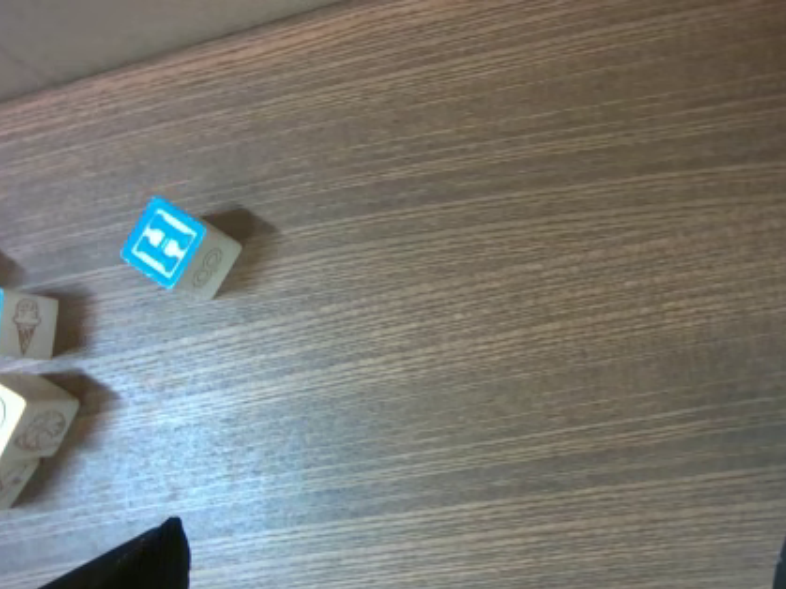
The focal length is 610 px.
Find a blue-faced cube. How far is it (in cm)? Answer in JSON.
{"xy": [181, 252], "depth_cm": 25.0}
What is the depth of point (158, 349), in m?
0.281
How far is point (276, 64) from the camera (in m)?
0.286
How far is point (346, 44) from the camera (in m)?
0.283
